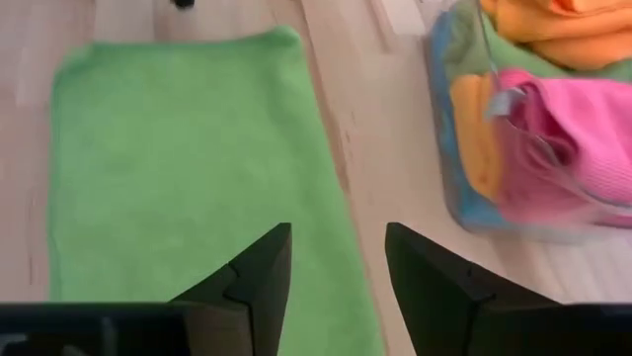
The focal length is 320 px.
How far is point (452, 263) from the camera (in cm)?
7.5
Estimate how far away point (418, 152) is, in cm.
28.2
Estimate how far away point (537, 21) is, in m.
0.25
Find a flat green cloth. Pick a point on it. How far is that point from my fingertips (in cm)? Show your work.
Where the fingertips would meet: pixel (344, 235), depth ~ 10.9 cm
Flat green cloth: pixel (188, 157), depth ~ 23.5 cm
Ahead = object depth - fingertip depth = 23.5 - 10.9 = 12.6 cm
Right of the fingertips ~ -10.2 cm
Down from the fingertips ~ -3.5 cm
Straight-line distance = sqrt(ahead**2 + right**2 + down**2) = sqrt(12.6**2 + (-10.2)**2 + (-3.5)**2) = 16.6 cm
